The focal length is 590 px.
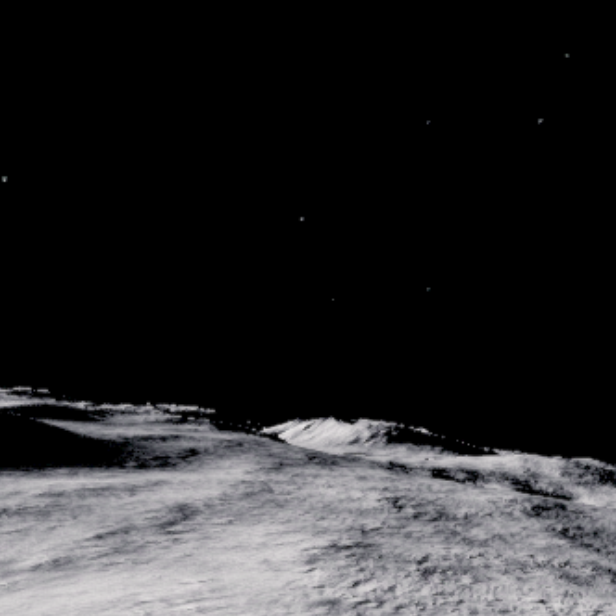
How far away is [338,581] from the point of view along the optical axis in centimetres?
3647

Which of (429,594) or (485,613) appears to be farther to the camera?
(429,594)

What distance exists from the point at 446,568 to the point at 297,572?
12468mm

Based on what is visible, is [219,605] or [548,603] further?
[548,603]

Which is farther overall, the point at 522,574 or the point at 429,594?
the point at 522,574

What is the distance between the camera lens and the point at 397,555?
4723 cm

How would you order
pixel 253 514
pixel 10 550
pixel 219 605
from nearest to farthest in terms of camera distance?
pixel 219 605 < pixel 10 550 < pixel 253 514

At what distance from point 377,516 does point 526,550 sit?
56.3 feet

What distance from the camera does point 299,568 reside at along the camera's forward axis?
40091mm

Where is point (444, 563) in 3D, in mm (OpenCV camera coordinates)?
(11143, 21295, 45686)

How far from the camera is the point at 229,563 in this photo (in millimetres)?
40976

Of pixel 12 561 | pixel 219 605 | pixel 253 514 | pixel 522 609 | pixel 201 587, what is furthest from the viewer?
pixel 253 514

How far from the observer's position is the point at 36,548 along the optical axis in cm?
4406

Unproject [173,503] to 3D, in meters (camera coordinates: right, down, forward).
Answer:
(-15.61, 23.36, 65.07)

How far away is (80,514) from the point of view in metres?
56.8

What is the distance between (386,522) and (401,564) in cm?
2009

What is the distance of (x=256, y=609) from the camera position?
28.8 m

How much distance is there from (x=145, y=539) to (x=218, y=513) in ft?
46.2

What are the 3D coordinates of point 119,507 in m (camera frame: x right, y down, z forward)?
(-20.66, 22.46, 61.24)

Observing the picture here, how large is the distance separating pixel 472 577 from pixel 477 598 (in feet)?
23.7

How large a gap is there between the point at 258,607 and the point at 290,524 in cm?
2963

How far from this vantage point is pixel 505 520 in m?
71.1

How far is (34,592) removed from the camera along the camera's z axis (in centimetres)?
3269
